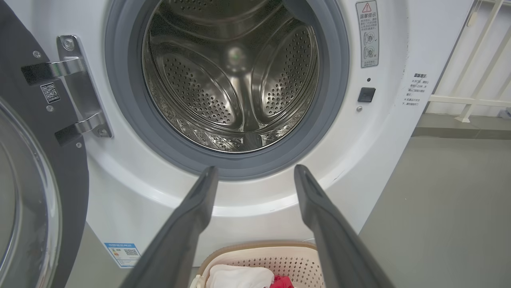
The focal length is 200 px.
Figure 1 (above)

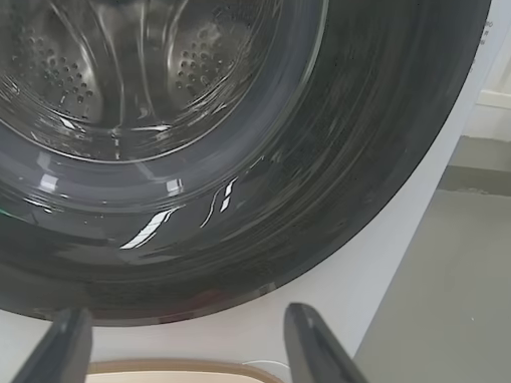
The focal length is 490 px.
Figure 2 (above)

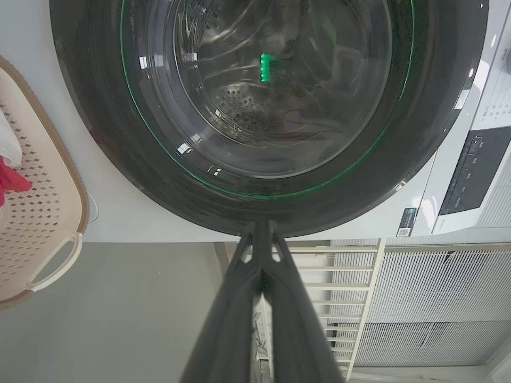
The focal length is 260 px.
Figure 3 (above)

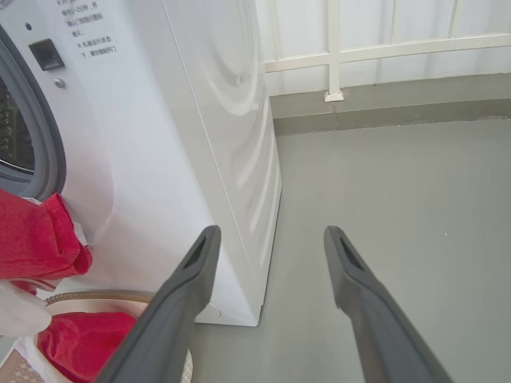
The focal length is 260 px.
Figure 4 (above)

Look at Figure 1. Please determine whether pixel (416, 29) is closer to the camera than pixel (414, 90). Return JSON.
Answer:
{"answer": true}
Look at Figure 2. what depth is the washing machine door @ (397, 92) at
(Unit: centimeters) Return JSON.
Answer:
{"answer_cm": 38.5}
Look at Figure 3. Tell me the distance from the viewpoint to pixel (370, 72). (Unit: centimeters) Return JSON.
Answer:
{"answer_cm": 36.6}
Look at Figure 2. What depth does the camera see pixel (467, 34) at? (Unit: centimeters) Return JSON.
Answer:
{"answer_cm": 37.2}
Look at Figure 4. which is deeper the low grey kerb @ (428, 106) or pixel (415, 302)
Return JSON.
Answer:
{"answer": "low grey kerb @ (428, 106)"}
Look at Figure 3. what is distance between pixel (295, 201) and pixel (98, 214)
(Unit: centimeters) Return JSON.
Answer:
{"answer_cm": 41.5}
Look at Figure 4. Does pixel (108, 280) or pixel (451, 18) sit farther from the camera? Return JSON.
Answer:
{"answer": "pixel (451, 18)"}
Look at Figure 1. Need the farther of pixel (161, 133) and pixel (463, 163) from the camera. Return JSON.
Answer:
{"answer": "pixel (463, 163)"}
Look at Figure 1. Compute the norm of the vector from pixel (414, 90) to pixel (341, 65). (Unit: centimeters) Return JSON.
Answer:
{"answer_cm": 12.0}
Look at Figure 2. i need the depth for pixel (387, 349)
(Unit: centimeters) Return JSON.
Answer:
{"answer_cm": 88.2}
